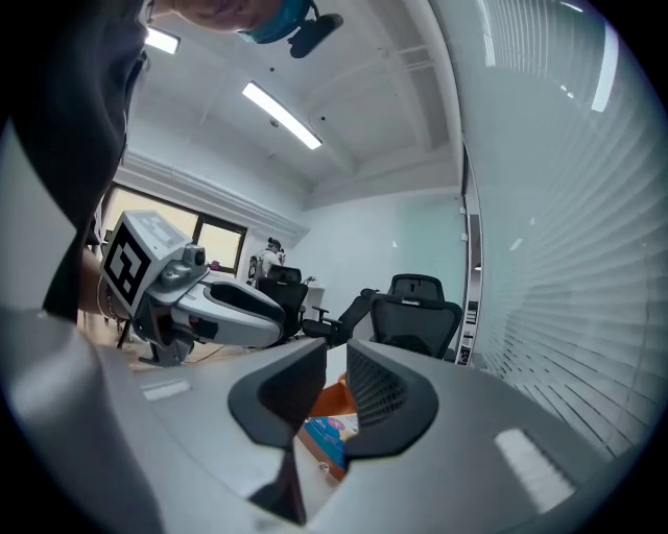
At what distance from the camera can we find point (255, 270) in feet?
7.997

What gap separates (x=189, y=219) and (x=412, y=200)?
3.708 metres

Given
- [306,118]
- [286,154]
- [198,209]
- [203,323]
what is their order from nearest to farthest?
1. [203,323]
2. [306,118]
3. [198,209]
4. [286,154]

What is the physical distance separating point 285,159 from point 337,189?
1.283m

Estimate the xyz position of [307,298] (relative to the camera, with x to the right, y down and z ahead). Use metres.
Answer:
(-0.501, 0.683, 2.939)

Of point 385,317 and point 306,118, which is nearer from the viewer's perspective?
point 385,317

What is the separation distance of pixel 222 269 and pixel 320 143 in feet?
9.256

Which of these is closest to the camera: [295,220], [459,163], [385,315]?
[385,315]

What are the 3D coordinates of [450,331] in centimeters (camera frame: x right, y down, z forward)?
(61.9, 36.2, 68.6)

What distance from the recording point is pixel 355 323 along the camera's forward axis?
180.4 cm

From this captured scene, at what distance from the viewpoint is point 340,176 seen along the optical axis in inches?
121.15

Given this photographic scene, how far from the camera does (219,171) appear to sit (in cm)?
211.6

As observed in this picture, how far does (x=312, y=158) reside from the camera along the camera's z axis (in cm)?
279.5

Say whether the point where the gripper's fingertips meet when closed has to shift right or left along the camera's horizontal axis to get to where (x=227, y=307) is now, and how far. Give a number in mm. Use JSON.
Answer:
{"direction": "left", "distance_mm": 87}

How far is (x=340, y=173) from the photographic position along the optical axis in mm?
3121

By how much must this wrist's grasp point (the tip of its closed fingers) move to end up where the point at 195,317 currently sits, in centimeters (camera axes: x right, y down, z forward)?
(-10.4, -0.9, -0.7)

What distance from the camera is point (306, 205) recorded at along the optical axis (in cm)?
363.6

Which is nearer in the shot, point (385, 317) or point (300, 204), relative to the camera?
point (385, 317)

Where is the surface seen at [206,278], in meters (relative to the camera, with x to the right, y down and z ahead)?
(-0.140, 0.018, 0.145)

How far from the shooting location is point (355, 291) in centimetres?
237.9

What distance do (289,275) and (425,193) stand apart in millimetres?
2094

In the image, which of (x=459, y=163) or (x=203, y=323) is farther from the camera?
(x=459, y=163)

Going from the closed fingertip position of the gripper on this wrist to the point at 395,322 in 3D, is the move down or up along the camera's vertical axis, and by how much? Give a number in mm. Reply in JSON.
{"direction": "down", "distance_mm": 307}

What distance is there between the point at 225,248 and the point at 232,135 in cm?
217.6

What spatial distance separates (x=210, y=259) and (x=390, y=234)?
10.507 feet

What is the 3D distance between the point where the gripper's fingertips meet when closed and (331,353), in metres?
0.590

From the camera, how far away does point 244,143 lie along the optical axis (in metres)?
2.322
